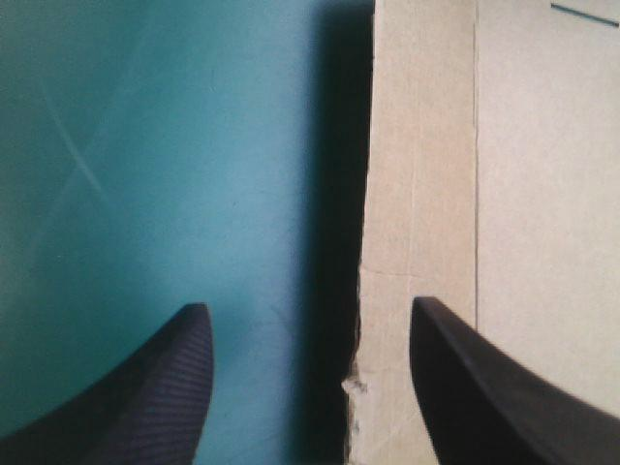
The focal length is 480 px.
Operator: Depth ordering question: the spot at pixel column 425, row 282 in front of the spot at pixel column 107, row 258 relative to the camera? Write 1 for yes and 0 for no.
Robot: 0
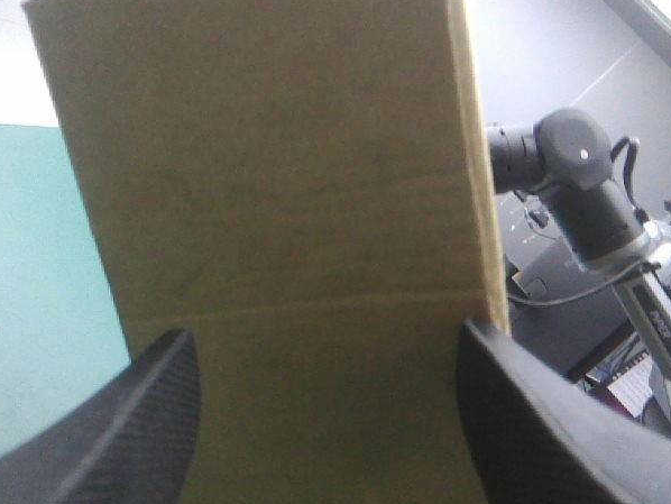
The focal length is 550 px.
Operator: Depth ordering question: the spot at pixel column 186, row 294 in front of the spot at pixel column 141, row 440 relative to the camera? Write 1 for yes and 0 for no.
Robot: 0
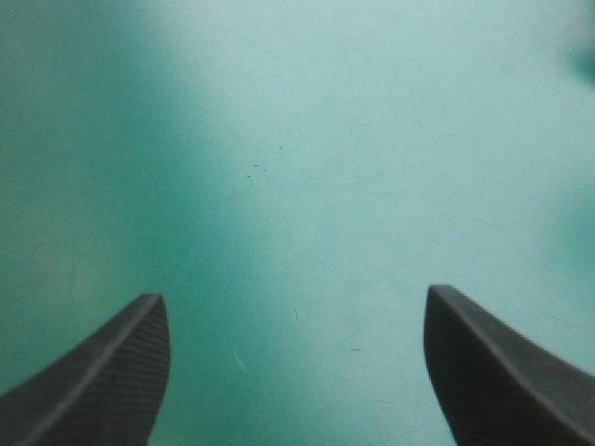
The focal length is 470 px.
Operator: Depth ordering question: the spot at pixel column 309, row 424 in front of the spot at pixel column 18, row 425 relative to the camera? Write 1 for yes and 0 for no.
Robot: 0
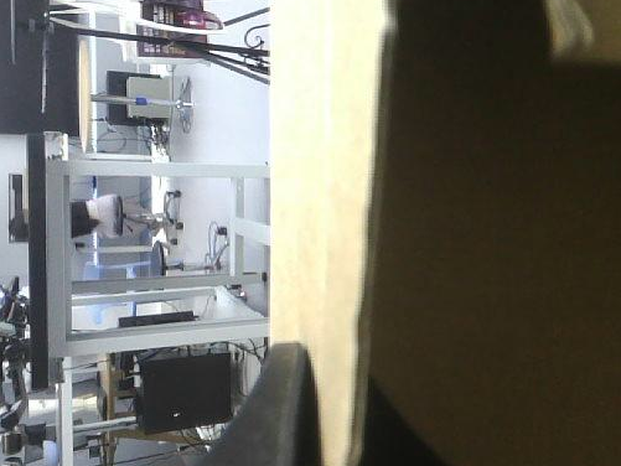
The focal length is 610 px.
Operator: Depth ordering question: the spot at pixel column 428, row 461 in front of the spot at pixel column 315, row 348 relative to the camera? Write 1 for yes and 0 for no.
Robot: 1
